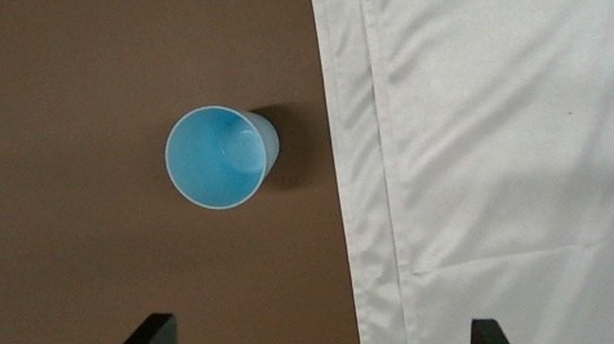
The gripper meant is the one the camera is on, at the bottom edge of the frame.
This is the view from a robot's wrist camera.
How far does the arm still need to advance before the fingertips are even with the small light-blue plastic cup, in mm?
284 mm.
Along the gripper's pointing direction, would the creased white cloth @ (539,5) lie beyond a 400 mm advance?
No.
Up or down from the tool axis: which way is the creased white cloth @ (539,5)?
Up.
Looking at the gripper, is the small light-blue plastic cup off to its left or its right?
Left.
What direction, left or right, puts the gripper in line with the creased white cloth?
Right.
